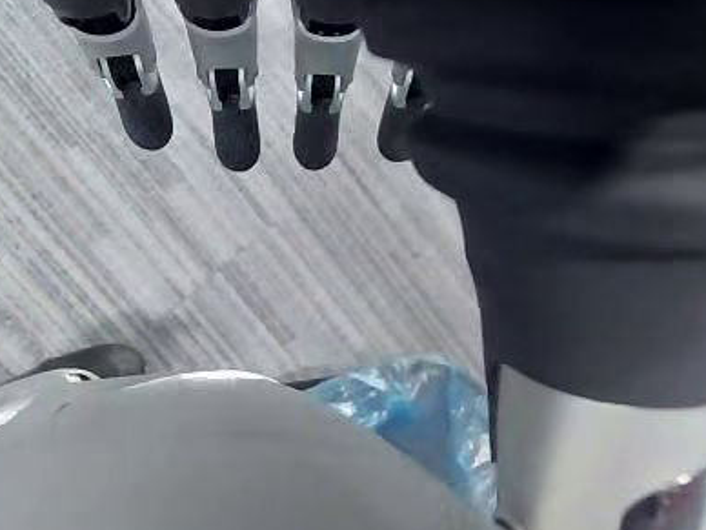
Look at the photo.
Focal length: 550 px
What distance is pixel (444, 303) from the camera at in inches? 30.4
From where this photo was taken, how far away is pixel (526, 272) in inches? 2.8
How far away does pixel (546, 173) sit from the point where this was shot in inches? 2.4
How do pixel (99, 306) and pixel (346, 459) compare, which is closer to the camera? pixel (346, 459)
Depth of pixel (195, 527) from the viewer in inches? 3.0
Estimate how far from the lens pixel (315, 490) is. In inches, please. 3.0
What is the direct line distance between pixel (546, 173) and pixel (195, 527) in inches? 2.5
